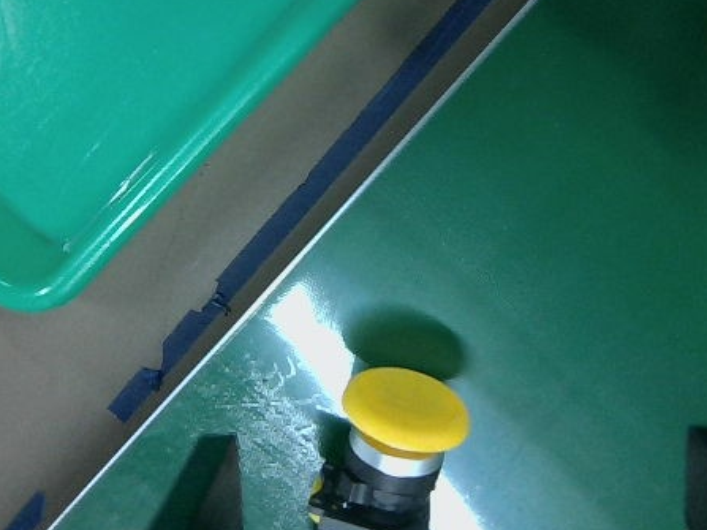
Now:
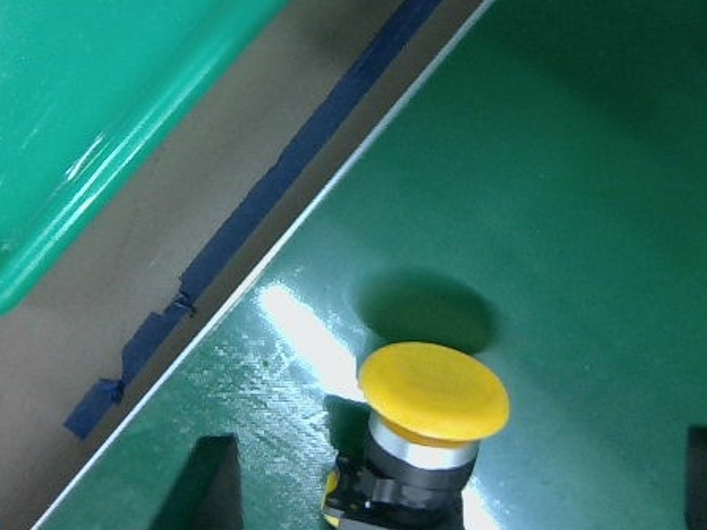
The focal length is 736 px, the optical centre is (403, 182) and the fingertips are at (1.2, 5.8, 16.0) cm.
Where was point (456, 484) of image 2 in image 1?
[421, 491]
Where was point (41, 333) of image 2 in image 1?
[93, 324]
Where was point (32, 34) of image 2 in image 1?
[98, 61]
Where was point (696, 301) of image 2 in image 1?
[640, 339]
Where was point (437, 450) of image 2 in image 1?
[405, 460]
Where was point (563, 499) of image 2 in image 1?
[521, 511]
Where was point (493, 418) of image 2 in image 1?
[453, 435]
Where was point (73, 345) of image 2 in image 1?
[120, 337]
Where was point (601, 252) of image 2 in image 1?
[559, 293]
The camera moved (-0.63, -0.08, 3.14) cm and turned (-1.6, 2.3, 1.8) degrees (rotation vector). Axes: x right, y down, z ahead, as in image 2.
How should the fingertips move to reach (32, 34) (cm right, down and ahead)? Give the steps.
Match in image 1: (98, 61)
Lens distortion: small
With the camera's turn undone = (98, 61) rotated by (1.6, -2.3, -1.8) degrees = (57, 48)
Shift in x = 57 - 32 = 25 px
Pixels from centre = 57 - 403 = -346 px
Depth = (focal length * move right - pixels from centre * move ahead) / shift = (736 * (-0.63) - (-346) * 3.14) / 25 = (-463.68 - (-1086.44)) / 25 = 622.76 / 25 = 24.9 cm
Right of the camera = (x - centre x) * depth / focal length = (32 - 403) * 24.9 / 736 = -12.6 cm
Down from the camera = (y - centre y) * depth / focal length = (34 - 182) * 24.9 / 736 = -5.0 cm
Offset = (right, down, depth) - fingertips = (-12.6, -5.0, 24.9) - (1.2, 5.8, 16.0) = (-13.8, -10.8, 8.9) cm
Between the fingers? no
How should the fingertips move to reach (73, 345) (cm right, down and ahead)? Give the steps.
Match in image 1: (120, 337)
Lens distortion: small
With the camera's turn undone = (120, 337) rotated by (1.6, -2.3, -1.8) degrees = (92, 327)
Shift in x = 92 - 73 = 19 px
Pixels from centre = 92 - 403 = -311 px
Depth = (focal length * move right - pixels from centre * move ahead) / shift = (736 * (-0.63) - (-311) * 3.14) / 19 = (-463.68 - (-976.54)) / 19 = 512.86 / 19 = 27.0 cm
Right of the camera = (x - centre x) * depth / focal length = (73 - 403) * 27.0 / 736 = -12.1 cm
Down from the camera = (y - centre y) * depth / focal length = (345 - 182) * 27.0 / 736 = 6.0 cm
Offset = (right, down, depth) - fingertips = (-12.1, 6.0, 27.0) - (1.2, 5.8, 16.0) = (-13.3, 0.2, 11.0) cm
Between the fingers? no
